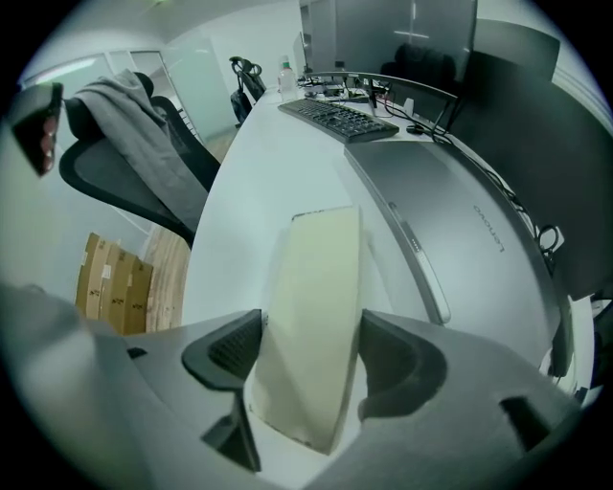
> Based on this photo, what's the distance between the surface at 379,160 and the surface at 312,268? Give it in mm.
Estimated: 166 millimetres.
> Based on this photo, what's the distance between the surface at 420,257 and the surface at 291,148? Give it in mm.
Estimated: 262 millimetres.
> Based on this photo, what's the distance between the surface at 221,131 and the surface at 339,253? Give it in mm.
Estimated: 4055 millimetres.
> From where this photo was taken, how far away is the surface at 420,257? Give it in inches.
About 3.7 inches from the camera.
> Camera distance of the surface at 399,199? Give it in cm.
Roughly 12.5 centimetres.
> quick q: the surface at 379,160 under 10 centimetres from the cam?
No
